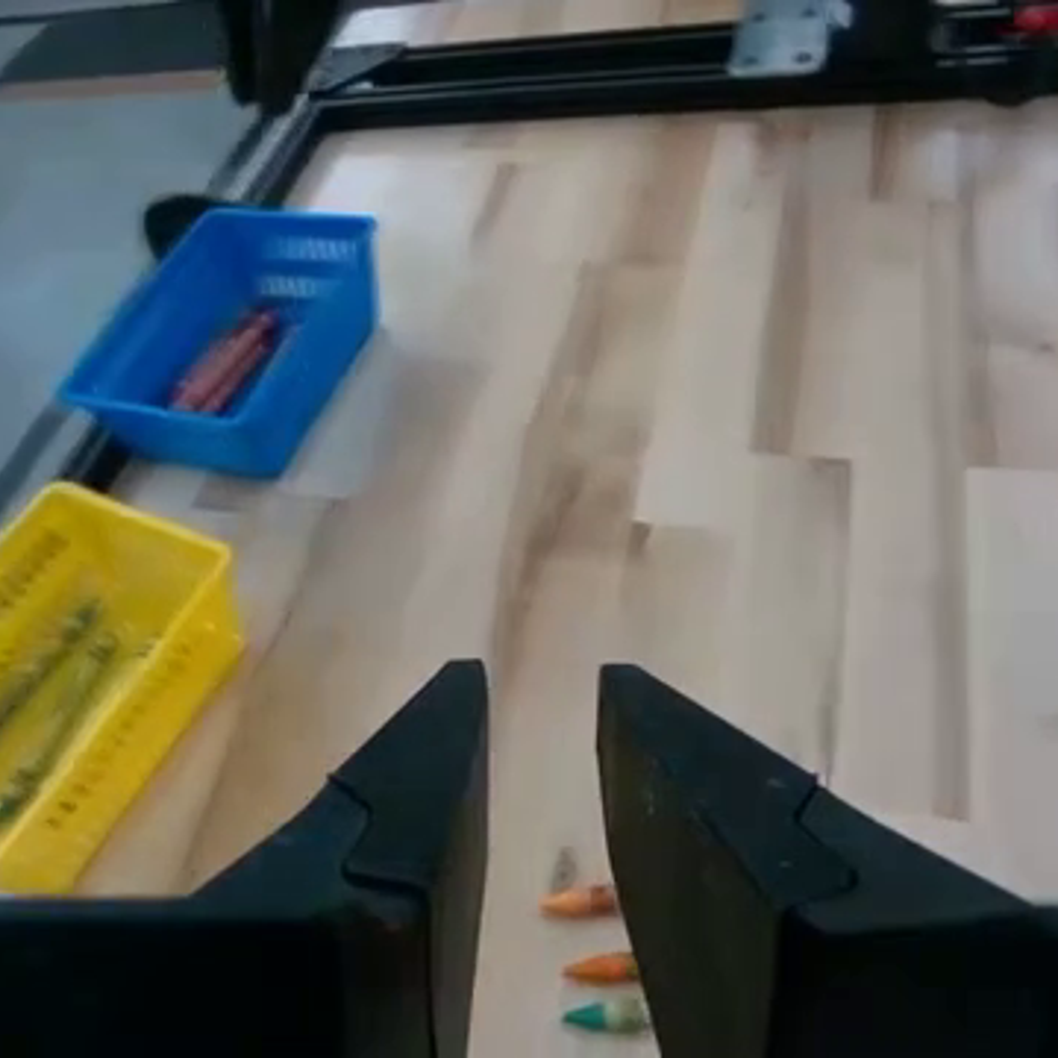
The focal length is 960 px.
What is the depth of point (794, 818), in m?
0.069
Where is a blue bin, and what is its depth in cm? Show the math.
Position in the image: (283, 263)
Edge pixels: (153, 457), (314, 215)
Span in pixels = sqrt((314 - 153)**2 + (457 - 215)**2) = 291 px
True span ~ 15.6 cm
Depth = focal length * true span / span in pixels = 960 * 15.6 / 291 = 51.5 cm
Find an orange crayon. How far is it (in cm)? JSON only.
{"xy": [589, 900], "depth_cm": 32.0}
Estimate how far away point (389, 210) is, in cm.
60.0
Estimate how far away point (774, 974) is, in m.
0.060
